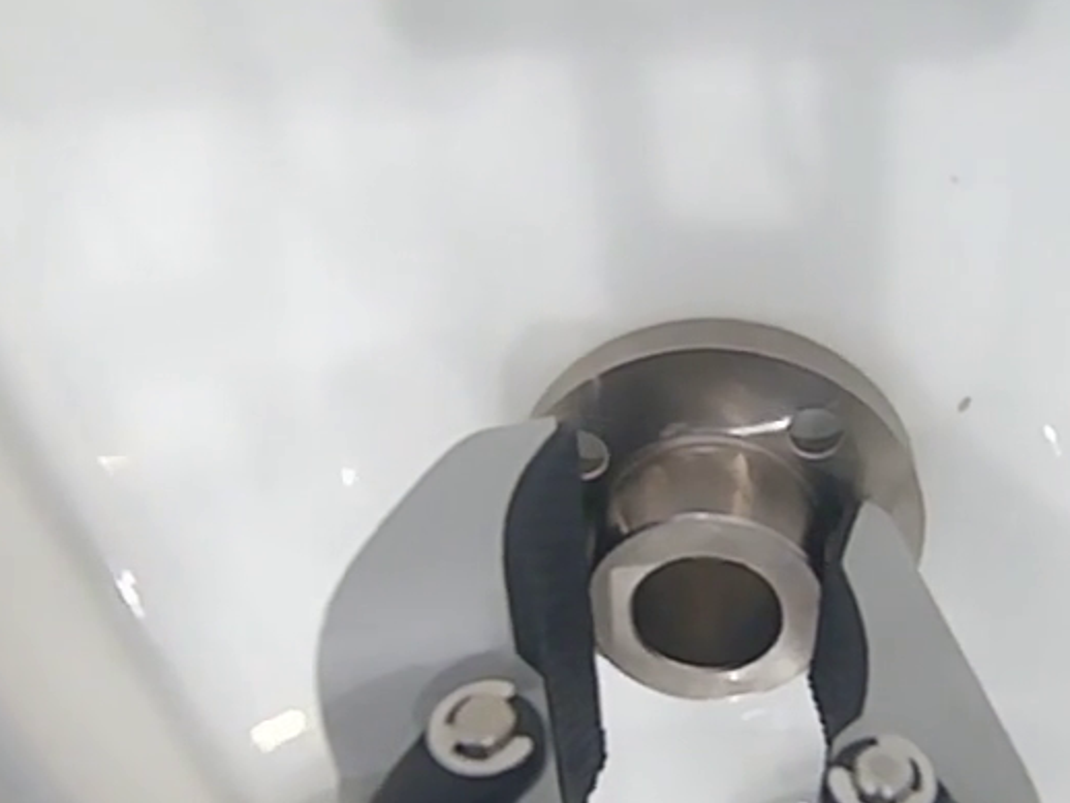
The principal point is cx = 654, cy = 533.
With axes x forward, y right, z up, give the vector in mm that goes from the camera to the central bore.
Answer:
(125, 5, -10)
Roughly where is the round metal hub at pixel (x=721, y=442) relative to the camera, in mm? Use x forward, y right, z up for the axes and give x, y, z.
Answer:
(122, 6, 12)
